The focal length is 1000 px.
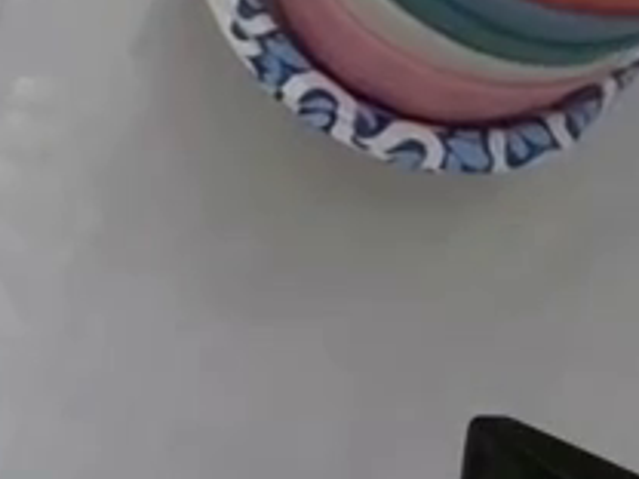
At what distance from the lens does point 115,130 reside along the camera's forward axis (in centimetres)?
39.6

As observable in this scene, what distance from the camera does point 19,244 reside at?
362mm

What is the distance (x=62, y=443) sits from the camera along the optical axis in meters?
0.34

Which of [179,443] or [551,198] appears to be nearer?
[179,443]

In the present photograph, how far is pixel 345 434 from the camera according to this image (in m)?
0.38

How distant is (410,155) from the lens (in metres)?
0.38

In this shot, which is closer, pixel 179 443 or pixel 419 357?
pixel 179 443

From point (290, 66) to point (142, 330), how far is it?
11.1 cm

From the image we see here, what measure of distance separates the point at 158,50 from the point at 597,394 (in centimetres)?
23.0

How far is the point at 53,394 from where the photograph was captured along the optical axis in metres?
0.34

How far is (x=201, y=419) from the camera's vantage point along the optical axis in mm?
363

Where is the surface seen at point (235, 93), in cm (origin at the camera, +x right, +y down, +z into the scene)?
(-3.7, -6.1, 42.5)

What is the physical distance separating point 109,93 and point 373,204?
0.389 feet

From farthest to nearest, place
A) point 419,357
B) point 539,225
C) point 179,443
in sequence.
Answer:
point 539,225, point 419,357, point 179,443

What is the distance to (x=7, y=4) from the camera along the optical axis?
0.40m

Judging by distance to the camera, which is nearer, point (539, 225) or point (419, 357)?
point (419, 357)

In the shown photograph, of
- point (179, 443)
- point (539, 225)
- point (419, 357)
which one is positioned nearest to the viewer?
point (179, 443)

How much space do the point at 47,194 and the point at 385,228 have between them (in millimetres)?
141

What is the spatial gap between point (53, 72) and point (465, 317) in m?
0.20

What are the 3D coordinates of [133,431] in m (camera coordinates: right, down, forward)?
(-0.067, 0.069, 0.351)

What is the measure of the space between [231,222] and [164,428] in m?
0.09

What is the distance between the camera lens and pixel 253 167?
1.360ft

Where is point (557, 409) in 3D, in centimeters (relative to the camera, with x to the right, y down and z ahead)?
(9.2, 6.9, 42.4)
